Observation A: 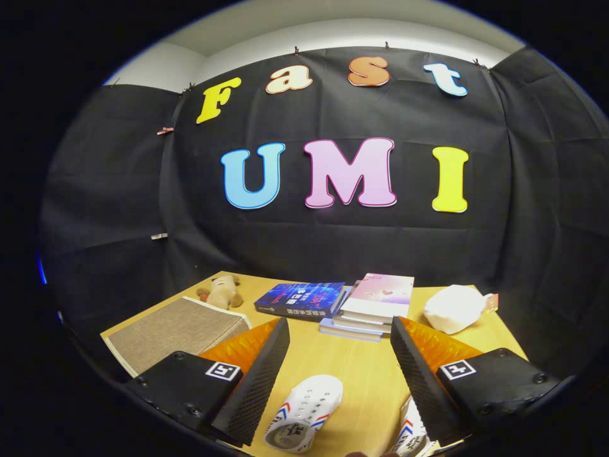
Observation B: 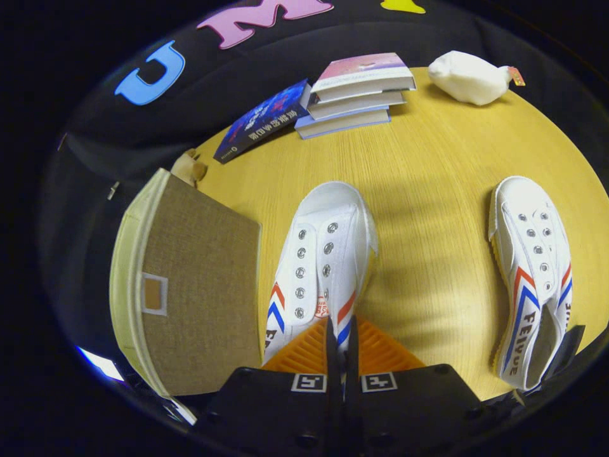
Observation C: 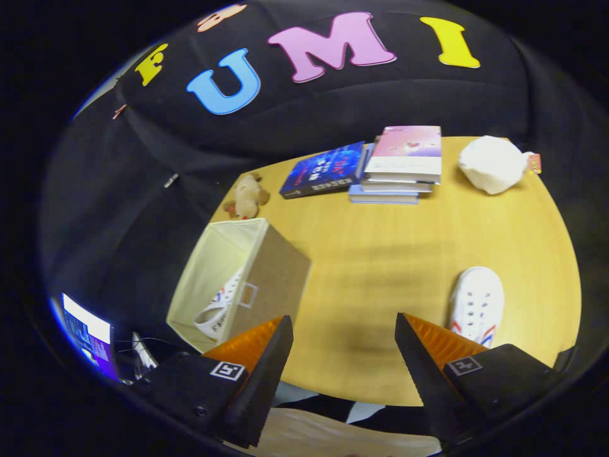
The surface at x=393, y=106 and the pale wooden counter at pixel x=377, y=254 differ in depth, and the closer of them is the pale wooden counter at pixel x=377, y=254.
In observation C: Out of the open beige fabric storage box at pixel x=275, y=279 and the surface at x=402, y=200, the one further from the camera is the surface at x=402, y=200.
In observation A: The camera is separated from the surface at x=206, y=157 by 1023 millimetres.
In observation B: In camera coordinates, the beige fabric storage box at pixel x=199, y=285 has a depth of 187 millimetres.
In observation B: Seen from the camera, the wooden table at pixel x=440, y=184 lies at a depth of 203 millimetres.
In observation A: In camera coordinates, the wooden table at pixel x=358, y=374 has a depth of 317 millimetres.
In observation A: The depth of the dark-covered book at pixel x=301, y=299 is 589 millimetres.
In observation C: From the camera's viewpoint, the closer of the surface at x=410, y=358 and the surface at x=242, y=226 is the surface at x=410, y=358.
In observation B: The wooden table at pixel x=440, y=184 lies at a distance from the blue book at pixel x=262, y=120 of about 351 millimetres.
